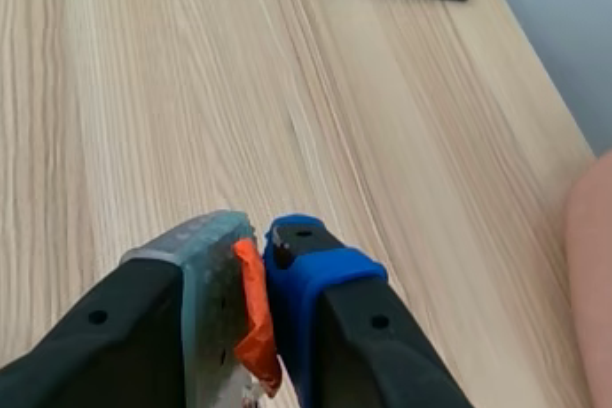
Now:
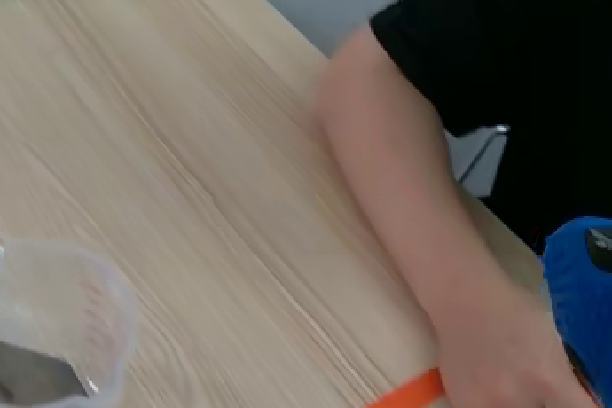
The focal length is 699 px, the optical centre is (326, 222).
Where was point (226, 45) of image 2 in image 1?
[472, 96]
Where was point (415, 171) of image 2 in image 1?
out of view
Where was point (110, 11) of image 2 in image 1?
[354, 25]
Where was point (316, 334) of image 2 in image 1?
out of view
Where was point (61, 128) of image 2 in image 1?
[263, 167]
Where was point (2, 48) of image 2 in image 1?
[227, 49]
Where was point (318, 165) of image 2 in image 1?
[543, 288]
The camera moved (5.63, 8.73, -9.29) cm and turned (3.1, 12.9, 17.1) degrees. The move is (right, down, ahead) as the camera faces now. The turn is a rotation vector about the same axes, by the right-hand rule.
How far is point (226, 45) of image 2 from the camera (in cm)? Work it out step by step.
Match in image 1: (472, 96)
Lens distortion: small
Without the rotation = (472, 96) rotated by (-3.1, -12.9, -17.1) degrees = (278, 123)
Disparity in y = 123 − 45 = 78 px
Pixels from centre = 123 − 222 = -99 px
Depth = (focal length × move down − pixels from centre × move ahead) ÷ disparity = (699 × 8.73 − (-99) × (-9.29)) ÷ 78 = (6102.27 − 919.71) ÷ 78 = 5182.56 ÷ 78 = 66.4 cm
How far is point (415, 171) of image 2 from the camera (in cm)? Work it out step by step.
Match in image 1: out of view, so can't triangulate
Estimated depth ≈ 50.9 cm
